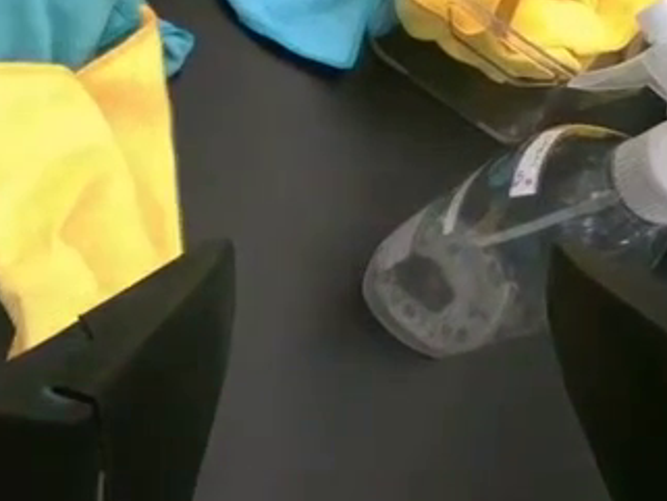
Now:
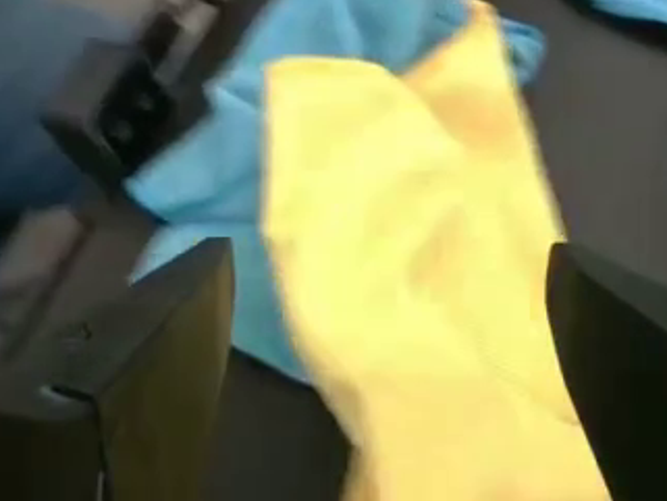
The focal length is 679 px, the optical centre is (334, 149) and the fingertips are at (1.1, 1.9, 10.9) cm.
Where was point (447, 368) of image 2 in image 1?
[78, 290]
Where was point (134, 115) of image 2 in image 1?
out of view
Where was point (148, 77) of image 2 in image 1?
out of view
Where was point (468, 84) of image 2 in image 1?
[129, 80]
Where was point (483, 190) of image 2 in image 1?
[125, 164]
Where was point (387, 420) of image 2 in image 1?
[36, 316]
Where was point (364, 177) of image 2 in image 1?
[42, 156]
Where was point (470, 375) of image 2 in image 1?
[92, 292]
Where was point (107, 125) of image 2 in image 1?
out of view
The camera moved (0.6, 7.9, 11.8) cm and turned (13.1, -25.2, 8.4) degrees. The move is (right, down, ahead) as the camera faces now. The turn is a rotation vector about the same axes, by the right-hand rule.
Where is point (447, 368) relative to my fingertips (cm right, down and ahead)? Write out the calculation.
Same point in image 1: (78, 290)
Lens distortion: small
Without the rotation = (78, 290) rotated by (-13.1, 25.2, -8.4) degrees = (416, 467)
Disparity in y = 467 - 368 = 99 px
Pixels from centre = 467 - 149 = 318 px
Depth = (focal length * move down - pixels from centre * move ahead) / disparity = (679 * 7.9 - 318 * 11.8) / 99 = (5364.1 - 3752.4) / 99 = 1611.7 / 99 = 16.3 cm
Right of the camera = (x - centre x) * depth / focal length = (447 - 334) * 16.3 / 679 = 2.7 cm
Down from the camera = (y - centre y) * depth / focal length = (368 - 149) * 16.3 / 679 = 5.3 cm
Offset = (right, down, depth) - fingertips = (2.7, 5.3, 16.3) - (1.1, 1.9, 10.9) = (1.6, 3.4, 5.4) cm
Would closing now pinch that exact spot? no
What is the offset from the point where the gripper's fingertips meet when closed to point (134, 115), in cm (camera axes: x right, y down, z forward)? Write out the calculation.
Same point in image 1: out of view, so can't triangulate
Estimated depth ≈ 28.8 cm
Right of the camera = (x - centre x) * depth / focal length = (134 - 334) * 28.8 / 679 = -8.5 cm
Down from the camera = (y - centre y) * depth / focal length = (115 - 149) * 28.8 / 679 = -1.4 cm
Offset = (right, down, depth) - fingertips = (-8.5, -1.4, 28.8) - (1.1, 1.9, 10.9) = (-9.6, -3.3, 17.9) cm
Would closing now pinch that exact spot? no
